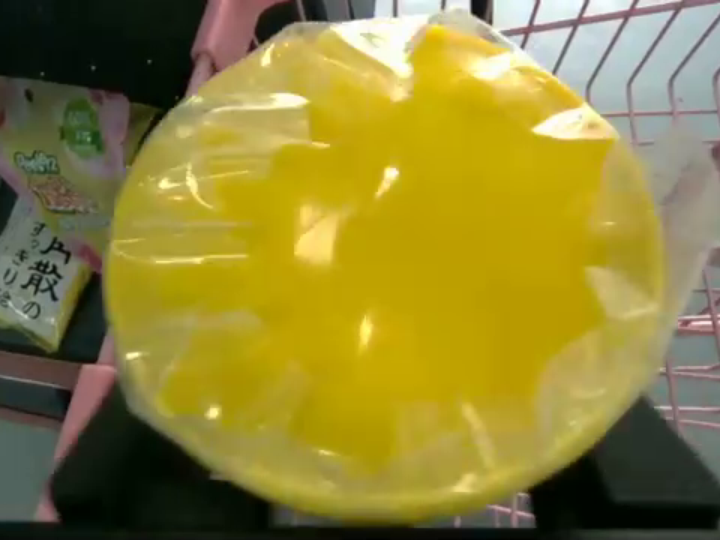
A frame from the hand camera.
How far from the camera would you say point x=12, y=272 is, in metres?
0.438
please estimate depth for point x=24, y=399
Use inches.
35.7
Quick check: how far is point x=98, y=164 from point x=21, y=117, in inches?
3.1
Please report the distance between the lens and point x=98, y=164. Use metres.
0.267
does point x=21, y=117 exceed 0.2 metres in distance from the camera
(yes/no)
yes
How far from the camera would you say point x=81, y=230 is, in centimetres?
34.5
